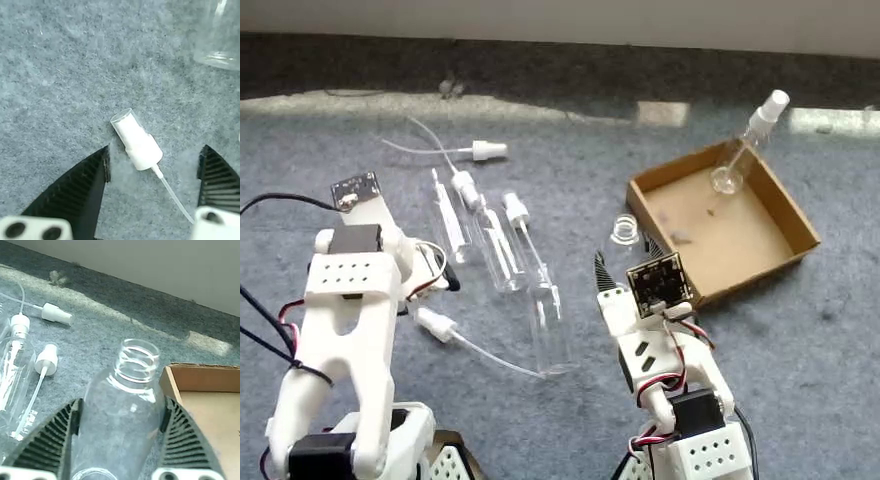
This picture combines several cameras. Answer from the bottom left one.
Measured from the camera, the farther of the spot at pixel 29,312 and the spot at pixel 45,287 is the spot at pixel 45,287.
The segment joining the spot at pixel 23,253 and the spot at pixel 29,312 has a length of 0.21 m.
Between the spot at pixel 45,287 and the spot at pixel 31,309, the distance is 0.07 m.
Depth comparison of the spot at pixel 23,253 and the spot at pixel 222,371: the farther is the spot at pixel 23,253.
